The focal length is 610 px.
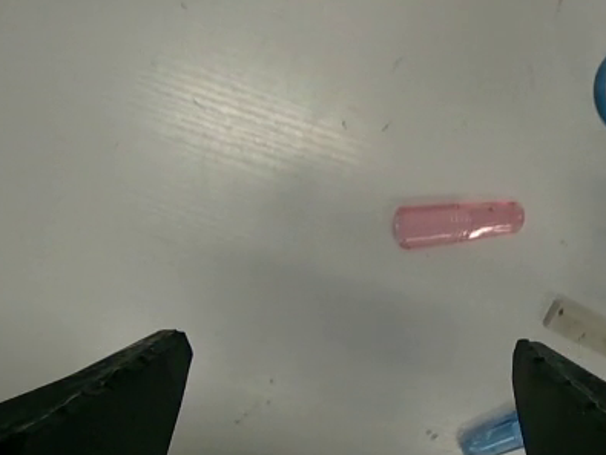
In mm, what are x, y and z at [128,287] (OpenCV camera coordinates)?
(-110, 39, 393)

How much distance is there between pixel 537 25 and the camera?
0.38m

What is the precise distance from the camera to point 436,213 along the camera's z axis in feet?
1.25

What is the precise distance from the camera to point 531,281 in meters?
0.39

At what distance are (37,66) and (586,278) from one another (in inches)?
14.62

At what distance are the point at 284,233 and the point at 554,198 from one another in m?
0.18

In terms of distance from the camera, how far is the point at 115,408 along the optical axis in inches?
4.42

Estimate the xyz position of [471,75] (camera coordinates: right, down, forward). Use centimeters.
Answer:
(10.7, -9.6, 38.1)

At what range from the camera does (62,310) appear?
395mm

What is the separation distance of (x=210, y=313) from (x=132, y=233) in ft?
0.23

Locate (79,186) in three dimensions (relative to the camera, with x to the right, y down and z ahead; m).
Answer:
(-0.135, -0.024, 0.387)

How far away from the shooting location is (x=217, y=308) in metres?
0.39

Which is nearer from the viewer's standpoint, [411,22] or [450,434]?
[411,22]

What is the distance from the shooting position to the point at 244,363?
0.40m

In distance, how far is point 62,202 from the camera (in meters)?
0.39

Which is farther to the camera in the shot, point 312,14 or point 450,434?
point 450,434

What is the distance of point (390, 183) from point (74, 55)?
0.20 m

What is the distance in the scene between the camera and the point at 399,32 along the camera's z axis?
37.9cm

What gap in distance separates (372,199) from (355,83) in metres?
0.07

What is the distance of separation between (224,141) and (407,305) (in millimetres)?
157
